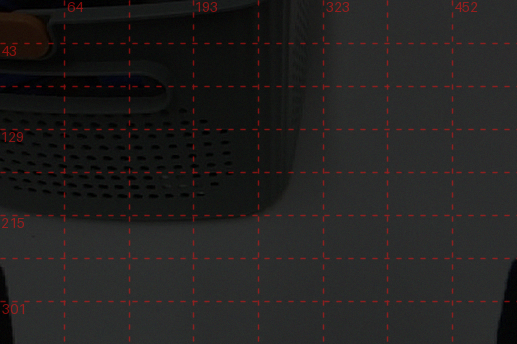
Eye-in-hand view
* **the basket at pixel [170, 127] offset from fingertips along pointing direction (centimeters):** 23.1
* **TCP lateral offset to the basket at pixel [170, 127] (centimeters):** left 4.5
